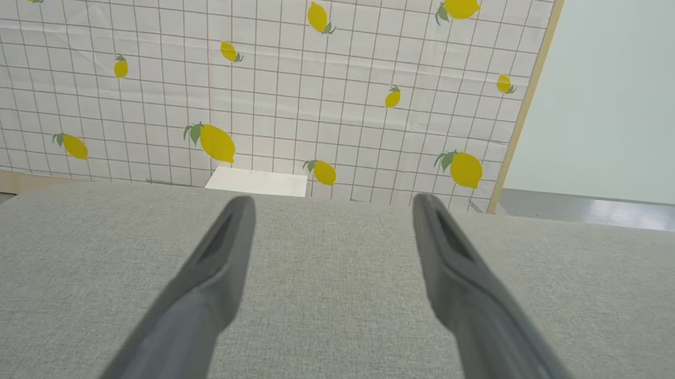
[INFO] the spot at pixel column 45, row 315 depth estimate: 250 millimetres
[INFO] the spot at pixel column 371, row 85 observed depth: 852 millimetres
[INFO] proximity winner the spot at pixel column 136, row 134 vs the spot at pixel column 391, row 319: the spot at pixel column 391, row 319
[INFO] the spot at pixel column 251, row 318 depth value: 270 millimetres
